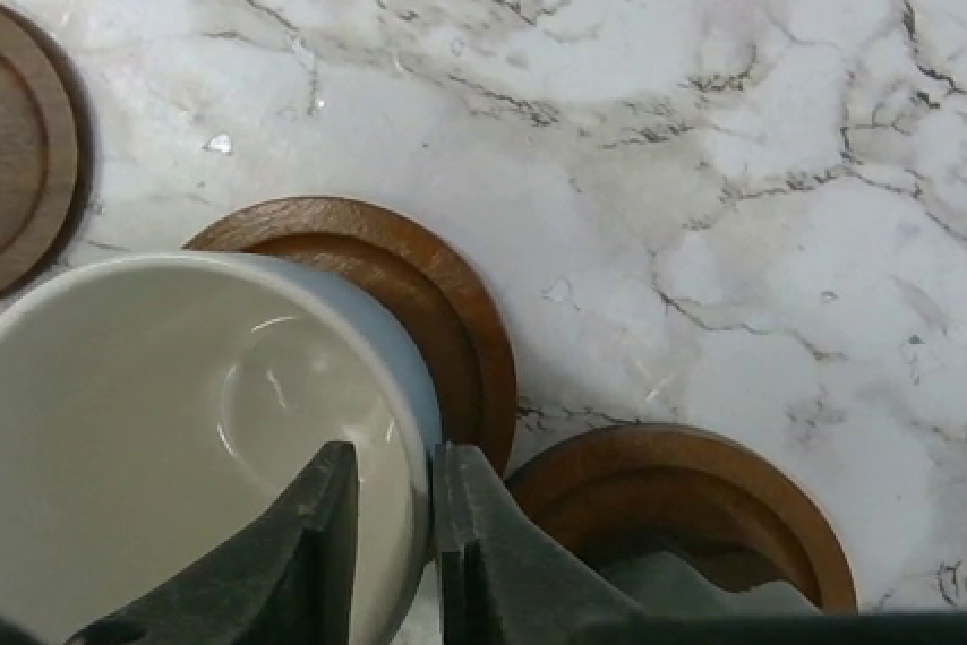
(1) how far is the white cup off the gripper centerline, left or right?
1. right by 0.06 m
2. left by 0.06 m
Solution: 2
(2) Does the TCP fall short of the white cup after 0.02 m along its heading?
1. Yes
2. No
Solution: 1
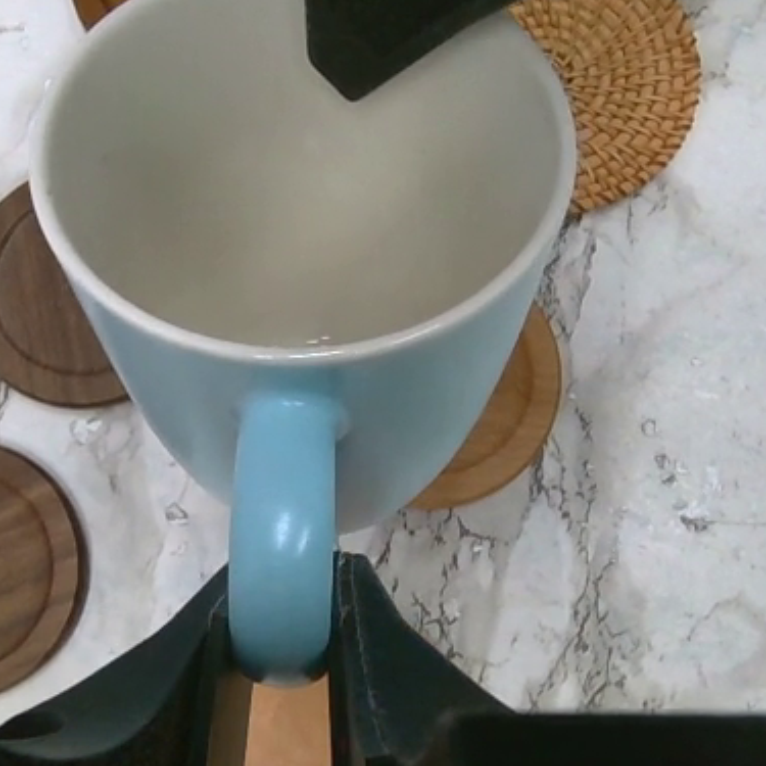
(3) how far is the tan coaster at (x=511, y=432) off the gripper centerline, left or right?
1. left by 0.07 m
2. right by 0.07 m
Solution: 2
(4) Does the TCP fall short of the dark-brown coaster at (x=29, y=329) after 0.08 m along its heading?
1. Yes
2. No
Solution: 1
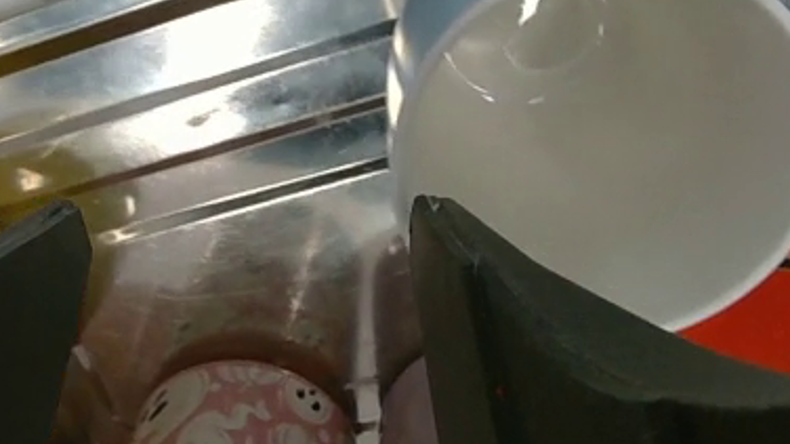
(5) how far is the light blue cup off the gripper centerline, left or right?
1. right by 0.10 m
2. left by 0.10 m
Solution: 1
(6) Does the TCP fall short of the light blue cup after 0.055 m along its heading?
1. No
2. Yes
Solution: 2
